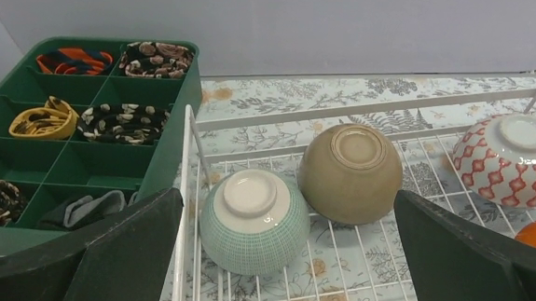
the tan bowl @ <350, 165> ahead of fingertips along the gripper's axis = 5.1 inches
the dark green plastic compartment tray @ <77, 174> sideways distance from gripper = 9.9 inches to the left
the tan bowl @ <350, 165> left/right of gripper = Right
